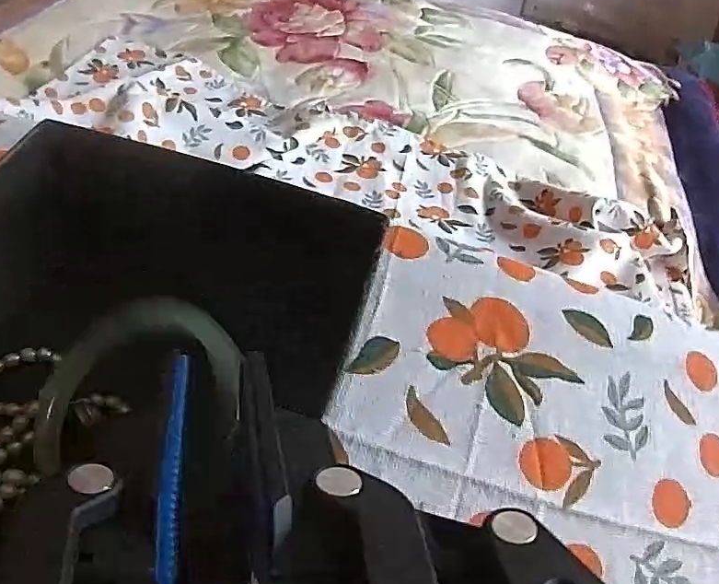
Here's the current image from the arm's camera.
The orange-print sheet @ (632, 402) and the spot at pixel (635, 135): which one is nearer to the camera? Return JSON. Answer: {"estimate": "orange-print sheet @ (632, 402)"}
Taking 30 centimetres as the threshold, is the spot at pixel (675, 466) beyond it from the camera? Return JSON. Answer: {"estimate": false}
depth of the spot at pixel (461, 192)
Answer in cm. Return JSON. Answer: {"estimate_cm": 69.8}
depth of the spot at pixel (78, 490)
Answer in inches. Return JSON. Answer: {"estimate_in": 2.9}
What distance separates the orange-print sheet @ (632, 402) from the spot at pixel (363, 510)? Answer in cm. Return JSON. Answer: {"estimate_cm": 17.8}
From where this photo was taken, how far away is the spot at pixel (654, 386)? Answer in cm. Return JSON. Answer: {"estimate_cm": 22.1}
